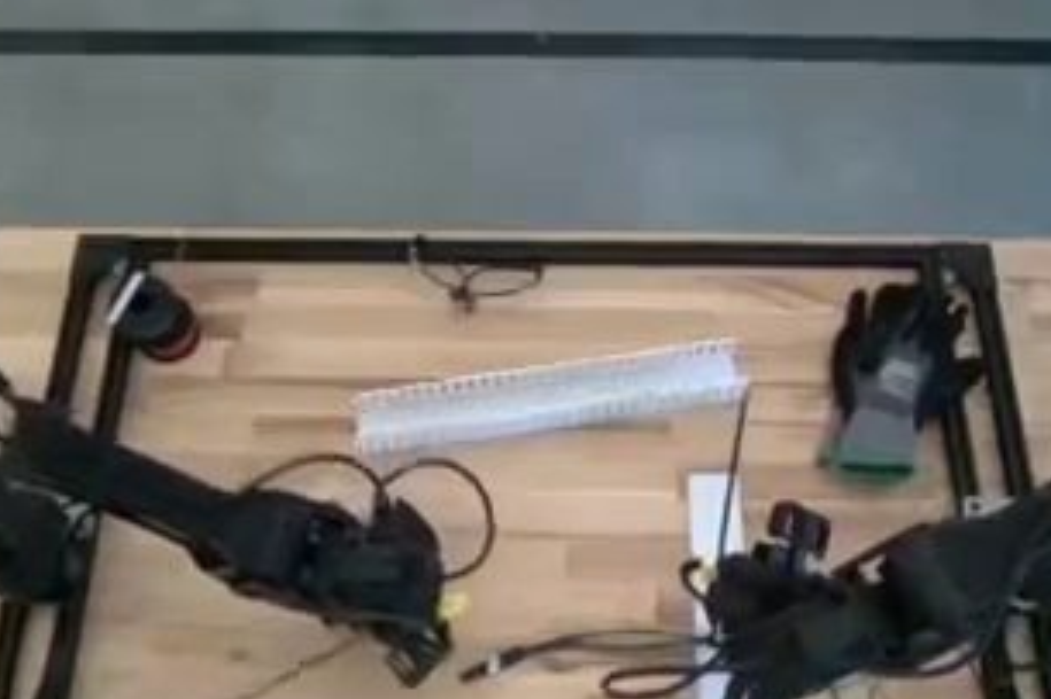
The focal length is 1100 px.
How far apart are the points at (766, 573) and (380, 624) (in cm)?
33.6
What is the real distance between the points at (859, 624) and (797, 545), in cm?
14.3
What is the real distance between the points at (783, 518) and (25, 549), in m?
0.622
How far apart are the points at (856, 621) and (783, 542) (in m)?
0.143
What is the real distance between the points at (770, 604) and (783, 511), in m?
0.092
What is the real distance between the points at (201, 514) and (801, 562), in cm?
46.9
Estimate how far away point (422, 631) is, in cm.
92.3
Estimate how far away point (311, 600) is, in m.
0.822
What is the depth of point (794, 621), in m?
0.746
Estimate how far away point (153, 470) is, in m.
0.744
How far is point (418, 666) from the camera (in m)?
0.917
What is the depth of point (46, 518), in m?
0.917
